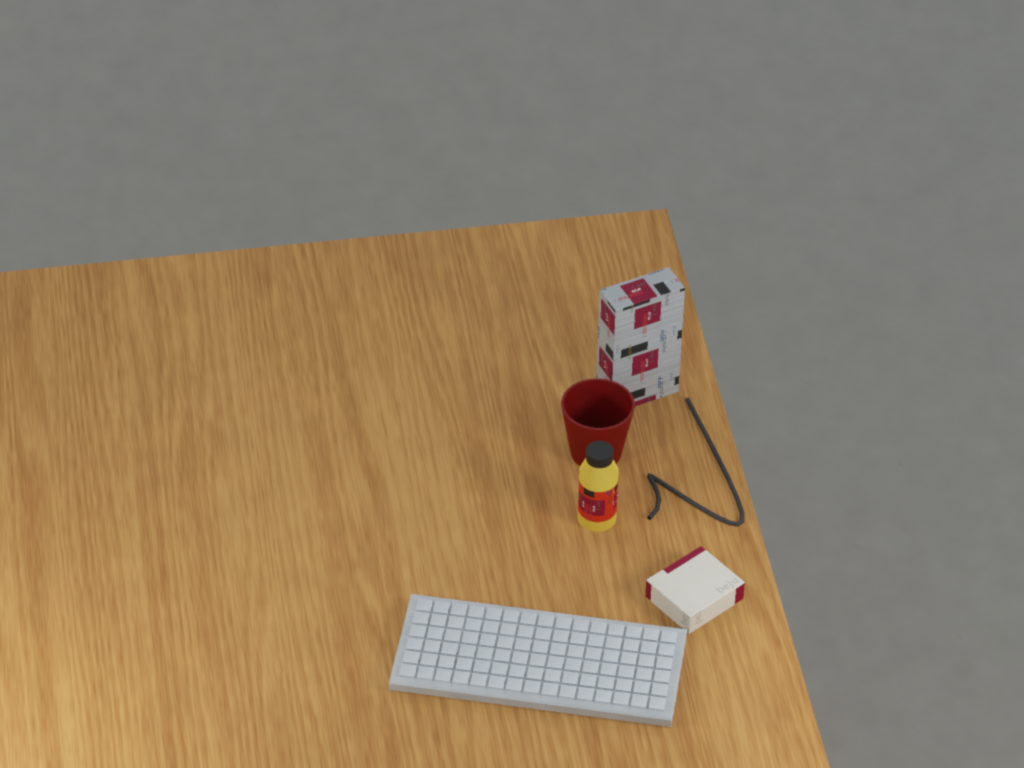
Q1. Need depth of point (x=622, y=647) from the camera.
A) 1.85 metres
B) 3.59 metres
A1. B) 3.59 metres

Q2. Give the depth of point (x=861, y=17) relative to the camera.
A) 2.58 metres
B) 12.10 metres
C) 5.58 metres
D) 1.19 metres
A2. C) 5.58 metres

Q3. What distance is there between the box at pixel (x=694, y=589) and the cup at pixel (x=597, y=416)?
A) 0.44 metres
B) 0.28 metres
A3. B) 0.28 metres

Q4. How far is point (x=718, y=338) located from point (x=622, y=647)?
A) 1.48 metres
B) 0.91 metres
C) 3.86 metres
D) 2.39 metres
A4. A) 1.48 metres

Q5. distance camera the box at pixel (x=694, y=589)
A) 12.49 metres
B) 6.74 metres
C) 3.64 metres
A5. C) 3.64 metres

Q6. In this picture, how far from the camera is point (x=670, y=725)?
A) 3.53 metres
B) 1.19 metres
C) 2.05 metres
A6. A) 3.53 metres

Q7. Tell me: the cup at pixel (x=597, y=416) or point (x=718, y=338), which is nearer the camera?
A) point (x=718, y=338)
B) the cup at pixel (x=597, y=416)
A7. B) the cup at pixel (x=597, y=416)

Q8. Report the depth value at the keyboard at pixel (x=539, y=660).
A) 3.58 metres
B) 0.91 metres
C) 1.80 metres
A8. A) 3.58 metres

